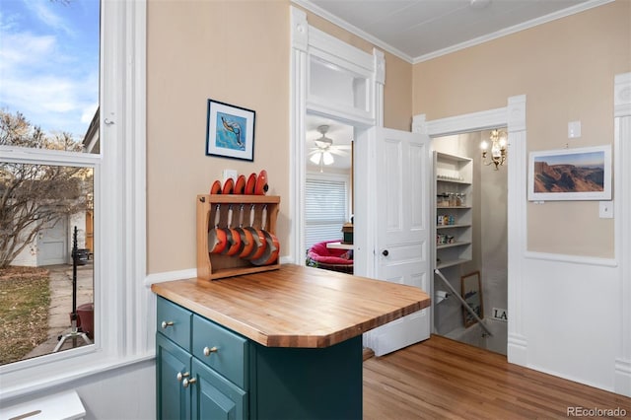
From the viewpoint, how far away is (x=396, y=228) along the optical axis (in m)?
3.15

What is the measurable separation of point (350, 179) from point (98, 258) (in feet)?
22.3

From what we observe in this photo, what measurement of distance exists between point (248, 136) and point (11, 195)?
46.6 inches

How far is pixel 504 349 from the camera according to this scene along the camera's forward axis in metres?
4.46

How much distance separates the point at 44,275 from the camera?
1620 mm

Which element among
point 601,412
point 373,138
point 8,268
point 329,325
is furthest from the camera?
point 373,138

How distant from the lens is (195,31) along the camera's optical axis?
6.43 feet

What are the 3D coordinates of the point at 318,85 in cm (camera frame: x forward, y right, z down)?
(387, 4, -135)

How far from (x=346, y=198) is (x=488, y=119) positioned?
5.21m

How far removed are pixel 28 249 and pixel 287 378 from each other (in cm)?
129

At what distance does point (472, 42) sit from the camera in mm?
3162

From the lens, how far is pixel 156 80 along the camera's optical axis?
71.5 inches

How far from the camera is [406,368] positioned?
281 centimetres

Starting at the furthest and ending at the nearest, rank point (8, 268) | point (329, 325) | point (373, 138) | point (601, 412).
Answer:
1. point (373, 138)
2. point (601, 412)
3. point (8, 268)
4. point (329, 325)

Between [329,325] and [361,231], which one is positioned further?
[361,231]

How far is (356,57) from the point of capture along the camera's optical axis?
2.92m

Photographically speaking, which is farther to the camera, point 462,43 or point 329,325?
point 462,43

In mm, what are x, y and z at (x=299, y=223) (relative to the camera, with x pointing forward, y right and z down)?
(2461, -112, 92)

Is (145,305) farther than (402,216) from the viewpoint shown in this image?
No

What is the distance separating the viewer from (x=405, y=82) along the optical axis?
3508 millimetres

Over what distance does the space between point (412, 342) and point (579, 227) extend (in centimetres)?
163

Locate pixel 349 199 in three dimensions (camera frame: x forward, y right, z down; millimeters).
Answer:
(8211, 782, -238)

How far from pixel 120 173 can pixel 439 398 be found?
7.72 feet
